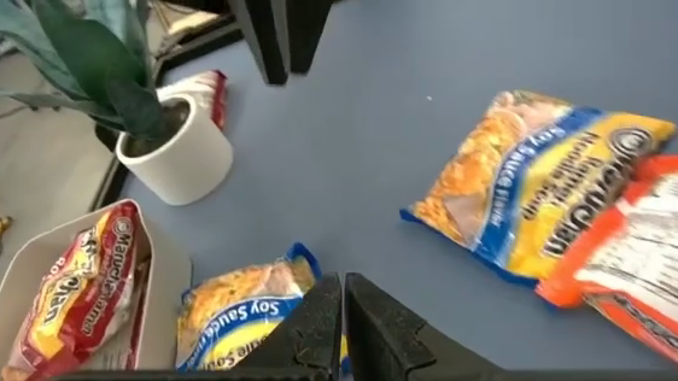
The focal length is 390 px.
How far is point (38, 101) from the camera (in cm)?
32.7
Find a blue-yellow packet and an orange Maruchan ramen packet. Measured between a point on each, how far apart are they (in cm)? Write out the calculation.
Blue-yellow packet: at (535, 175), depth ≈ 24.1 cm
Orange Maruchan ramen packet: at (79, 314), depth ≈ 26.0 cm
Gap in the image plane ≈ 30.8 cm
Depth gap = 26.0 − 24.1 = 1.9 cm
Straight-line distance = √(gap in the image plane² + depth gap²) = √(30.8² + 1.9²) = 30.9 cm
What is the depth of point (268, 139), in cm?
43.3
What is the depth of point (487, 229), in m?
0.249
